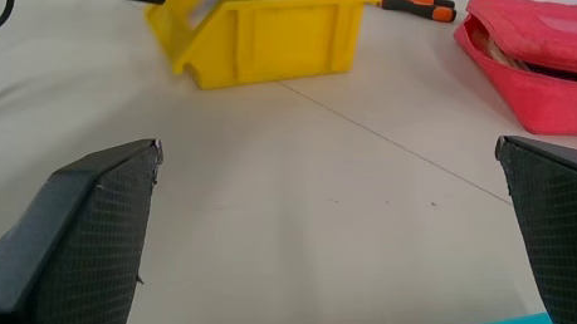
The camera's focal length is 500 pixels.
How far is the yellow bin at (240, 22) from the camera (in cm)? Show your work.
True span ≈ 18.6 cm
Endpoints: (155, 34), (363, 7)
Span in the image = √((363 − 155)² + (34 − 7)²) = 210 px
Distance from the camera = focal length × true span ÷ span in the image = 500 × 18.6 ÷ 210 = 44.3 cm
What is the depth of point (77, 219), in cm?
6.5
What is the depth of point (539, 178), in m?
0.086
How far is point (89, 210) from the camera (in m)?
0.068
